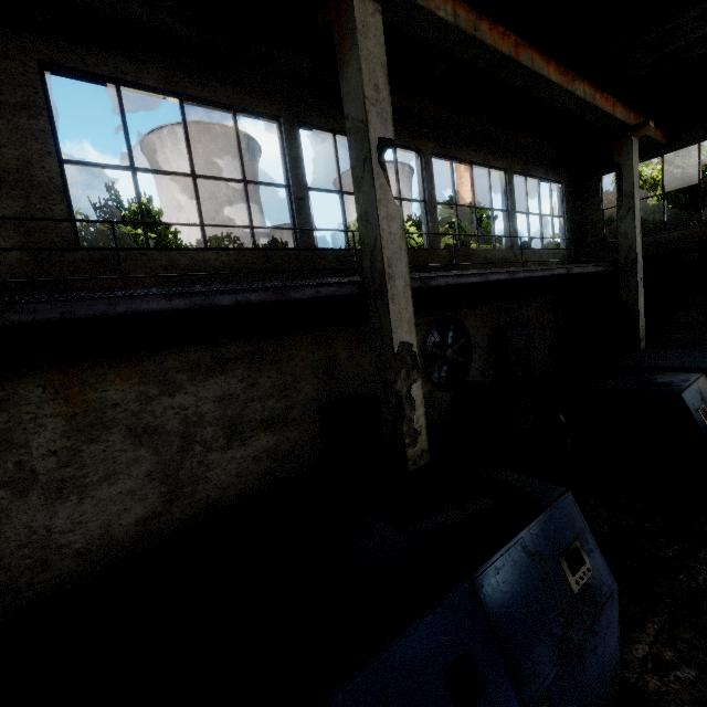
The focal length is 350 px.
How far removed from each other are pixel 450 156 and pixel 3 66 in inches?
369

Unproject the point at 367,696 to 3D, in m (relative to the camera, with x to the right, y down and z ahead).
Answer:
(0.07, 1.62, 1.67)

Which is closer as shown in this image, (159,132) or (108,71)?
(108,71)

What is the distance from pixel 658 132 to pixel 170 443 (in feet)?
54.8

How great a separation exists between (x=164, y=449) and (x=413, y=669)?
17.8 ft

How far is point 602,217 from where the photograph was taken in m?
13.9

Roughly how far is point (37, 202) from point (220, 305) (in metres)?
3.39

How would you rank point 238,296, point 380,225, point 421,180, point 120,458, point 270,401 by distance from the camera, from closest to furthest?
point 238,296 < point 380,225 < point 120,458 < point 270,401 < point 421,180

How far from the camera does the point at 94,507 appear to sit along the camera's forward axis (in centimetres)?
542

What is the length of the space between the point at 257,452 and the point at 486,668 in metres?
5.57

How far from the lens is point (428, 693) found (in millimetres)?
1807

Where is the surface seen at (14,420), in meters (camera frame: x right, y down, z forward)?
(-4.68, 0.92, 4.88)

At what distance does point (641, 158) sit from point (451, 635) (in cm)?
1681

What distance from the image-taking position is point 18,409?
4902 millimetres

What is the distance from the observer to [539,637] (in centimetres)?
236

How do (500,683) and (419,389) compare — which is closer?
(500,683)

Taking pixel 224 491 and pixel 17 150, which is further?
pixel 224 491

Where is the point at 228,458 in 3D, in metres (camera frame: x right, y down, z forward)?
(-2.33, 1.96, 6.58)

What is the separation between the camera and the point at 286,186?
23.8ft

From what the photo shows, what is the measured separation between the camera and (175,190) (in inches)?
2781

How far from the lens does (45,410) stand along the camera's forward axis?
5070 mm

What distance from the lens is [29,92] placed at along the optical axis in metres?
4.92

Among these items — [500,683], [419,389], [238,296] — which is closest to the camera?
[500,683]
